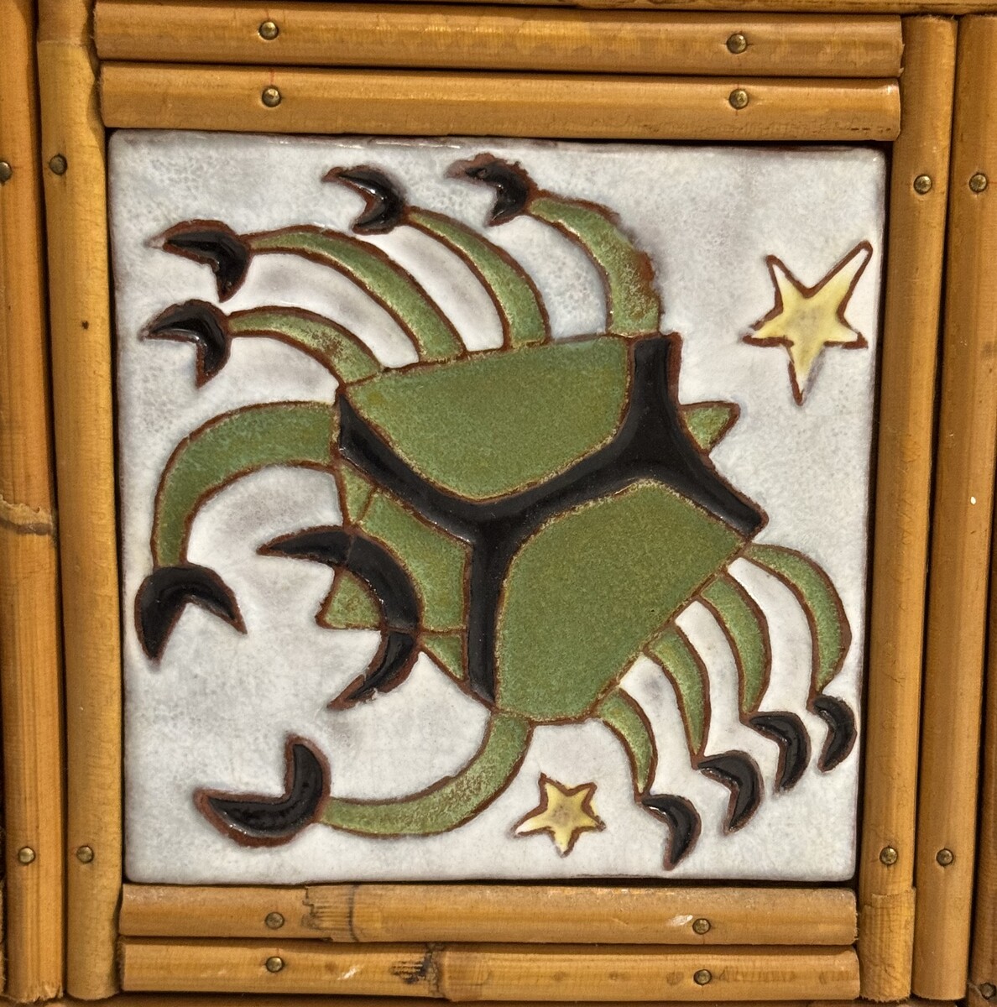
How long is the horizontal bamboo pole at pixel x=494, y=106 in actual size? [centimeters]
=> Best guess, 15.6 centimeters.
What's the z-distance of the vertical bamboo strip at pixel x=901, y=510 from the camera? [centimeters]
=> 31.4 centimeters or so.
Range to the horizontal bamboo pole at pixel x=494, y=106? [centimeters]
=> That's 30.3 centimeters.
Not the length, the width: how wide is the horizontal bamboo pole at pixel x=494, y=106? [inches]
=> Best guess: 0.4 inches.
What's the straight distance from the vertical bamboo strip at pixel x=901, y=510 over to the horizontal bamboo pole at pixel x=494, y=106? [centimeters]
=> The distance is about 11.5 centimeters.
